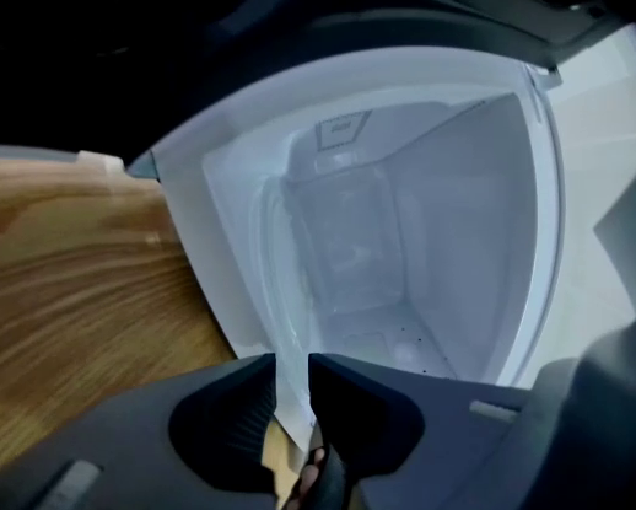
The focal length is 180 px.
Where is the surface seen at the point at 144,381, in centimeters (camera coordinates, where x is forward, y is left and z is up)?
(4.9, 7.4, -5.6)

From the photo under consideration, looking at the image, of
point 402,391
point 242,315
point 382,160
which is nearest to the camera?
point 402,391

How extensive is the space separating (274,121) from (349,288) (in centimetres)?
30.8

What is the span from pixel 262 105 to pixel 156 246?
87 millimetres

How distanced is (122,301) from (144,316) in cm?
1.3

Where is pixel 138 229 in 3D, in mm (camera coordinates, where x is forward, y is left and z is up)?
(67, 89, 14)

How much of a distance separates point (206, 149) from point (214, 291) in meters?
0.065

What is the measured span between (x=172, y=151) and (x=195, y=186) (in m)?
0.020

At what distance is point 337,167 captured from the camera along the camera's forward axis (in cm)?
28.0

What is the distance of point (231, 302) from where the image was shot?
0.271 feet

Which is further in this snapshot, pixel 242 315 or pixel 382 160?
pixel 382 160

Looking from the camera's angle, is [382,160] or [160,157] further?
[382,160]

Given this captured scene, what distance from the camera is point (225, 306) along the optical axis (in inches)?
3.25

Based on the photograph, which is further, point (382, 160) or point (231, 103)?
point (382, 160)

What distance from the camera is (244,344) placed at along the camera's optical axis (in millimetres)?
91

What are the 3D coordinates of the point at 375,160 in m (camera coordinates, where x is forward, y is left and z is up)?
(0.278, -0.093, 0.151)

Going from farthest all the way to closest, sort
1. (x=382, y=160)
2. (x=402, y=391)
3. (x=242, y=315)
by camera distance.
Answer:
(x=382, y=160)
(x=242, y=315)
(x=402, y=391)

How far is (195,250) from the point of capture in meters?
0.074

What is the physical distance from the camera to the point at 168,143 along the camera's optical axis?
5.8 centimetres

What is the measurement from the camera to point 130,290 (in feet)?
0.190

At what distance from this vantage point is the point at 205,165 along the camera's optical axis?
0.066 metres

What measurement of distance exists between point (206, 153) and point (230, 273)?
0.178ft

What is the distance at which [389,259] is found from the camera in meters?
0.328
